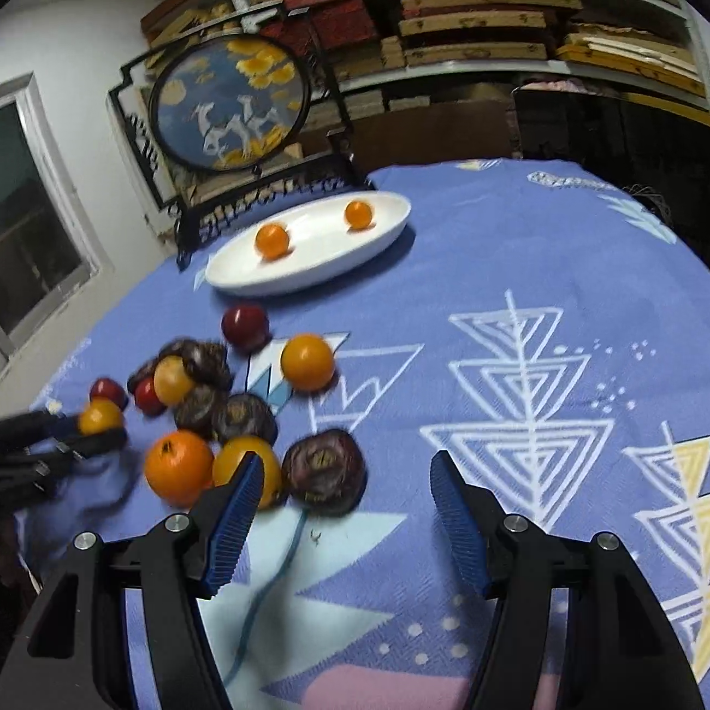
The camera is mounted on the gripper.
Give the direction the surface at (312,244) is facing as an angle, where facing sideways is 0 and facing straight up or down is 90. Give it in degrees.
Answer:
about 87 deg
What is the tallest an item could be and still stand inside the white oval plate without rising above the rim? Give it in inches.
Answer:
about 1.3 in
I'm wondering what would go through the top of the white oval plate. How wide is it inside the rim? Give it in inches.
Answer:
about 9.7 in
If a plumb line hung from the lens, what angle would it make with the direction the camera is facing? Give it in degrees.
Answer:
about 51 deg
